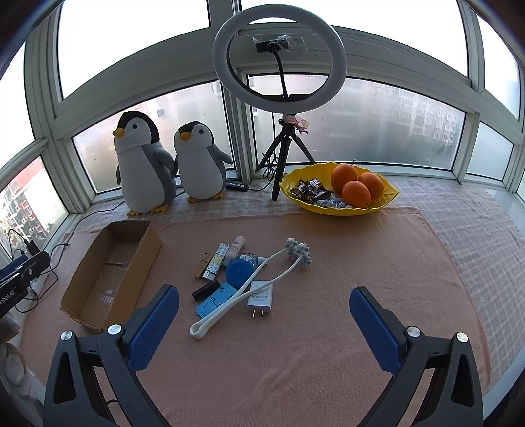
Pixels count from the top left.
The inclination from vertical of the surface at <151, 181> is 11°.
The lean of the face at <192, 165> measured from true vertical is 9°.
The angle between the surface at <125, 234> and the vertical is 9°.
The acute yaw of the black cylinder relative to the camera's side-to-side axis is 38°.
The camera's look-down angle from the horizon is 39°.
